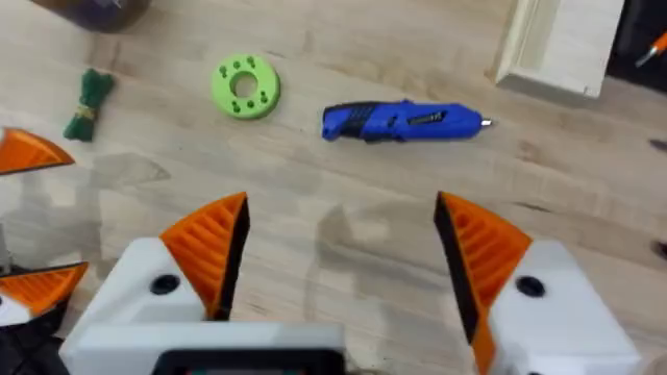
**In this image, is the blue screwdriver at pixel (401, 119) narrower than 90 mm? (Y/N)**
Y

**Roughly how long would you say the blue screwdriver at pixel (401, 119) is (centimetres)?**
About 20 cm, I think.

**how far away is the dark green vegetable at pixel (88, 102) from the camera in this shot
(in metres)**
Roughly 0.51 m.

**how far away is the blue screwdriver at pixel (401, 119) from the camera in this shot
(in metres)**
I'd say 0.48 m.

